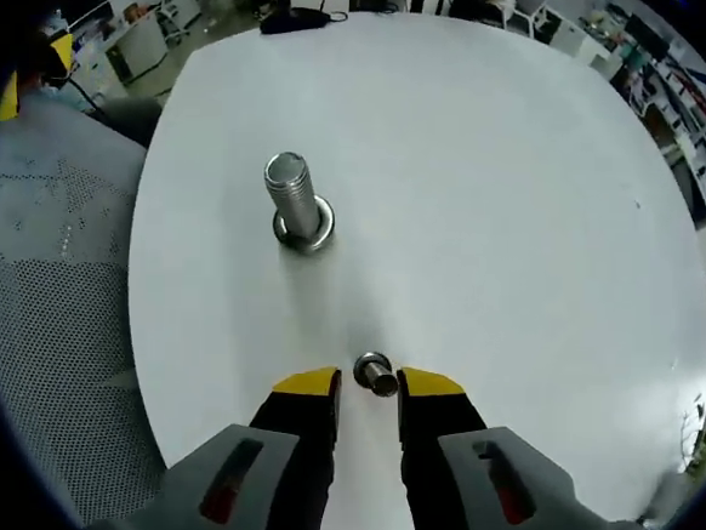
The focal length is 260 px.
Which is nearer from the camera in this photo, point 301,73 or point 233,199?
point 233,199

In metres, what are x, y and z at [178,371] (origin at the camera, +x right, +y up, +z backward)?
(-0.117, -0.073, -0.133)

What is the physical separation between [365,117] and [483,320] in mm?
185

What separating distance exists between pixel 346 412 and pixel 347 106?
0.24 metres

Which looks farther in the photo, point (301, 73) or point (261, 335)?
point (301, 73)

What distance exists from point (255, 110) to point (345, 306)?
0.20 metres

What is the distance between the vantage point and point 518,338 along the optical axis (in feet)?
0.46

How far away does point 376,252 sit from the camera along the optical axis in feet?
0.52

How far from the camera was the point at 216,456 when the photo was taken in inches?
1.76

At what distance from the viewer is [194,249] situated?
0.16 meters

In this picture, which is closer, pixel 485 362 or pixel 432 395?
pixel 432 395

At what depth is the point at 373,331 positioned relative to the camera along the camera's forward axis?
14.4 cm

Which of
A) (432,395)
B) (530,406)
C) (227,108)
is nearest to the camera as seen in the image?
(432,395)

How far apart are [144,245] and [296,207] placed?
0.500 ft

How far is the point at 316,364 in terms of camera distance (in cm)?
13.8

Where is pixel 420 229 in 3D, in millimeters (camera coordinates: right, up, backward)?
(44, 23, -163)

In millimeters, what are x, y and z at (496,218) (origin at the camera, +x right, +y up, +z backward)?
(106, 34, -167)

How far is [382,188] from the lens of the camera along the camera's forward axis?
172 mm

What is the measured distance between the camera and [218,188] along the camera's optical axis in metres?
0.17

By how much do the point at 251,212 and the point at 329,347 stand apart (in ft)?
0.34

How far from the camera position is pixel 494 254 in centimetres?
15.9

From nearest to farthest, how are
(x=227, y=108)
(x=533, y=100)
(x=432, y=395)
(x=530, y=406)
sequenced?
1. (x=432, y=395)
2. (x=530, y=406)
3. (x=227, y=108)
4. (x=533, y=100)

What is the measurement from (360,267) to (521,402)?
5.71 inches
